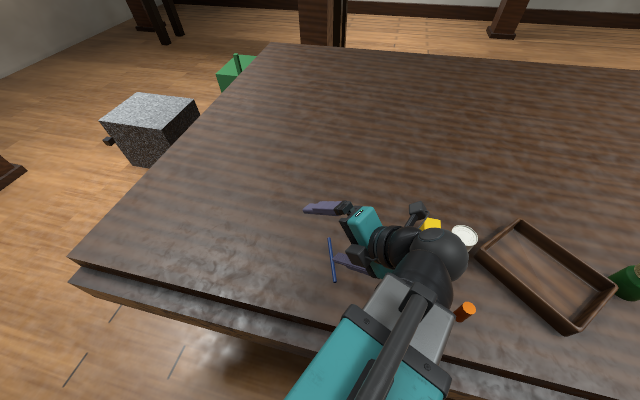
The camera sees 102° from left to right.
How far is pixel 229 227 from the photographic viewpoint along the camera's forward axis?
78.6cm

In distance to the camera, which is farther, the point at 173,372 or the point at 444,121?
the point at 173,372

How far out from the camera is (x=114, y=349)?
1280 mm

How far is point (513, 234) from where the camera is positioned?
0.744 metres

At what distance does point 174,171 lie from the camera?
0.946 meters

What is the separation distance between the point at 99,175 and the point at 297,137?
192.5 cm

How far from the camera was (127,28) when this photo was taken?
14.030ft

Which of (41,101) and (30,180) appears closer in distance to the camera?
(30,180)

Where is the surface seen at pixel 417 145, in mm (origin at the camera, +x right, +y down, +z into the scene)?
(376, -210, 1016)

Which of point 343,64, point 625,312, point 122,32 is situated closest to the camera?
point 625,312

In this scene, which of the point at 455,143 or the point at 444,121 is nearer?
the point at 455,143

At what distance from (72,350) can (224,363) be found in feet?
2.486

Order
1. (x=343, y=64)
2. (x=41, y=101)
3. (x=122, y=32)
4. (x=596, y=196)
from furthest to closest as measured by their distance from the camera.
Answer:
(x=122, y=32) > (x=41, y=101) > (x=343, y=64) > (x=596, y=196)

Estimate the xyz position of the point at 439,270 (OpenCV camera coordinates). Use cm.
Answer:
(13.4, 7.9, 29.5)

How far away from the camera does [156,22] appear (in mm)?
3558

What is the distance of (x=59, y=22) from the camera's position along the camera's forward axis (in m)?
3.643

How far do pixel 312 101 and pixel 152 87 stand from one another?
2672mm

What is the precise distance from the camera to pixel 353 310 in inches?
9.25

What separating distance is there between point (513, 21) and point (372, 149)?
13.636 ft

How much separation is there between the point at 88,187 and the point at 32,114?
60.69 inches

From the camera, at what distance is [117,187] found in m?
1.981

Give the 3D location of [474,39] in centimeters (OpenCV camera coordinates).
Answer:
(218.2, -226.6, 372.0)

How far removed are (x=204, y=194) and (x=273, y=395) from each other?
0.935 metres
